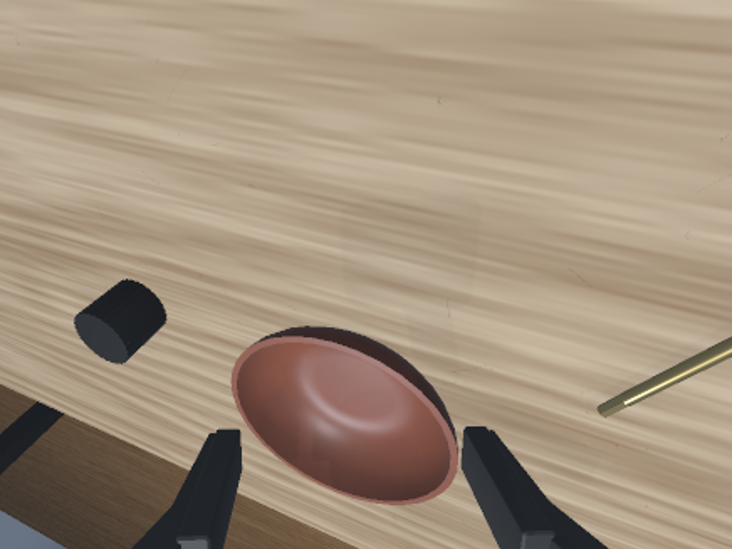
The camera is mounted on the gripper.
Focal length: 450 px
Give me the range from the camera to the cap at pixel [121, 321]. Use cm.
Approximately 21.4 centimetres.

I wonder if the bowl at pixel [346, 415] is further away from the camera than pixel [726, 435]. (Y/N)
Y

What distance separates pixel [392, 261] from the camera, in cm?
I'd say 17.2 centimetres.

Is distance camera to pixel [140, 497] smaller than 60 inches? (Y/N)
N

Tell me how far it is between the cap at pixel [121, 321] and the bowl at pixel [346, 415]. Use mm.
My estimate is 123 millimetres.

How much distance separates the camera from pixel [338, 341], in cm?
The depth is 16.6 centimetres.

